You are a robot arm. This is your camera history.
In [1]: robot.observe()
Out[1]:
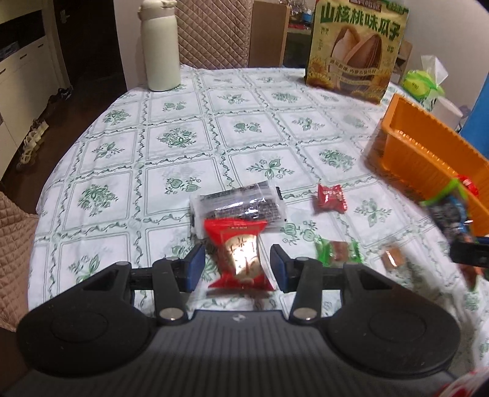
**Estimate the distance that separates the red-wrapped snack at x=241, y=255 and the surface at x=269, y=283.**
3.1 centimetres

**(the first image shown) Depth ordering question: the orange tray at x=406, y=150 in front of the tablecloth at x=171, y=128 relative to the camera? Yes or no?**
Yes

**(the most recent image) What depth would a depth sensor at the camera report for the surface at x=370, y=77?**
38.2 centimetres

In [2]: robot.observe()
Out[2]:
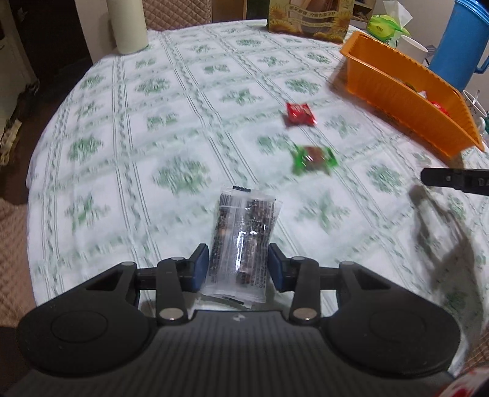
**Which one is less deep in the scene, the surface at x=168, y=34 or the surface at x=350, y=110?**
The surface at x=350, y=110

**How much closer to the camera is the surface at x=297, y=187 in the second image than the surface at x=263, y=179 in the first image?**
4.7 centimetres

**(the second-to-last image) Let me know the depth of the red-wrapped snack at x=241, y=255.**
16.5 centimetres

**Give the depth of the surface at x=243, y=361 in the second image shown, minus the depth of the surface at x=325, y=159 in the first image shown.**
-24.1 centimetres

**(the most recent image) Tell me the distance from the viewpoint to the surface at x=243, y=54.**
34.5 centimetres

